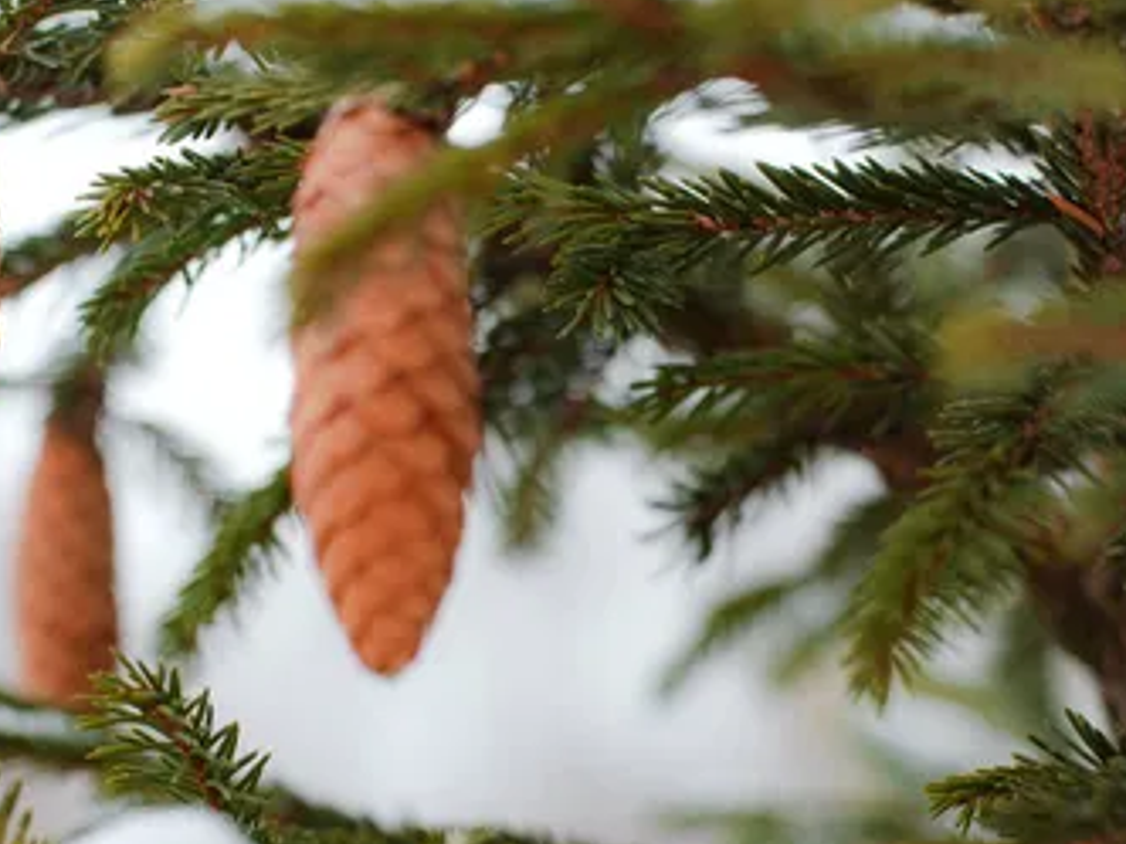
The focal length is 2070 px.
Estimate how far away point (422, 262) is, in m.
0.411
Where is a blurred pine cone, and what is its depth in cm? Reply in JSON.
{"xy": [66, 554], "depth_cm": 65.8}
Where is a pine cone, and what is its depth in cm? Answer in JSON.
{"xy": [381, 394], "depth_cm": 40.3}
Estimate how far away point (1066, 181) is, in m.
0.460
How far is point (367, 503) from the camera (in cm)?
40.0
